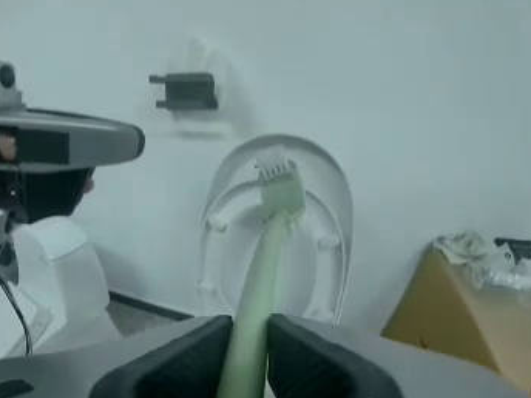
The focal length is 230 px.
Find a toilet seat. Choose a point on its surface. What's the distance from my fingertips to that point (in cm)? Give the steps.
Where the fingertips would meet: pixel (240, 310), depth ≈ 10.7 cm
Toilet seat: pixel (312, 272), depth ≈ 57.3 cm
Forward = object depth - fingertip depth = 57.3 - 10.7 = 46.6 cm
Right of the fingertips ≈ 15.5 cm
Down from the fingertips ≈ 13.1 cm
Total distance = √(forward² + right² + down²) = √(46.6² + 15.5² + 13.1²) = 50.8 cm
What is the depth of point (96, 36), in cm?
64.8
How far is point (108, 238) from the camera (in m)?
1.010
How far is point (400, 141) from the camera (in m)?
0.629
